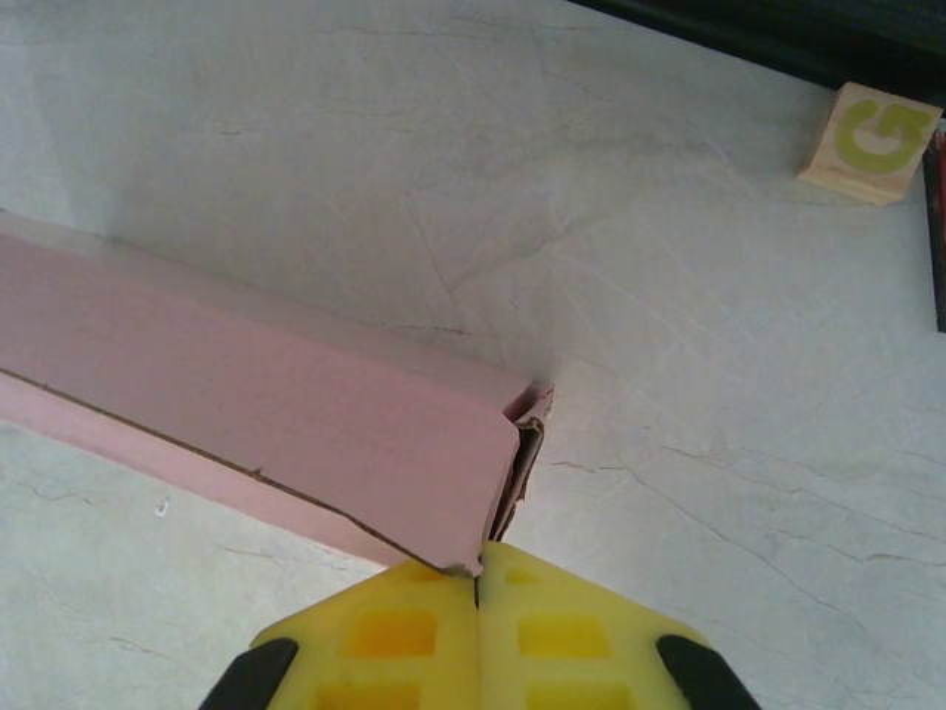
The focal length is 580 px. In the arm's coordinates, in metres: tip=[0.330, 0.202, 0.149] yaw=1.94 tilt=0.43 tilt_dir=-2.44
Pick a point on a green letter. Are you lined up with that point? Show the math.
Green letter: at (872, 141)
Spot straight below the gripper: (526, 429)
Error right in the picture ≈ 0.113 m
Error up in the picture ≈ 0.097 m
Picture right, in the arm's axes = (cos(yaw), sin(yaw)) = (cos(1.94), sin(1.94)) = (-0.361, 0.933)
Picture up, in the arm's axes = (-sin(yaw), cos(yaw)) = (-0.933, -0.361)
Move = error right * picture right + error up * picture up = 0.113 * (-0.361, 0.933) + 0.097 * (-0.933, -0.361) = (-0.131, 0.070) m
New position = tip + move = (0.330, 0.202) + (-0.131, 0.070) = (0.199, 0.272) m
Distance to move = sqrt((-0.131)^2 + 0.070^2) = 0.149 m
Lined up (within 0.02 m)? 0.149 >= 0.02, so no
